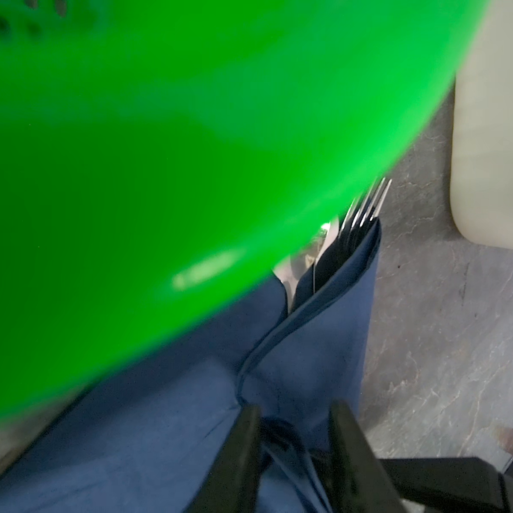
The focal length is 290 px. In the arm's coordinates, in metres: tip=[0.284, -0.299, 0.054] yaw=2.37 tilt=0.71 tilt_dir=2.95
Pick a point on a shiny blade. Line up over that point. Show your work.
Shiny blade: pixel (300, 266)
Where the gripper would land: (234, 369)
Offset right in the picture ≈ 0.037 m
Offset up in the picture ≈ 0.039 m
Picture right, in the arm's axes = (cos(yaw), sin(yaw)) = (cos(2.37), sin(2.37)) = (-0.717, 0.697)
Picture up, in the arm's axes = (-sin(yaw), cos(yaw)) = (-0.697, -0.717)
Move = offset right · picture right + offset up · picture up = 0.037 · (-0.717, 0.697) + 0.039 · (-0.697, -0.717) = (-0.054, -0.002) m
Target = tip + move = (0.284, -0.299) + (-0.054, -0.002) = (0.230, -0.301) m
Distance to move = √((-0.054)² + (-0.002)²) = 0.054 m
Lined up before the move (within 0.02 m)? 0.054 ≥ 0.02, so no
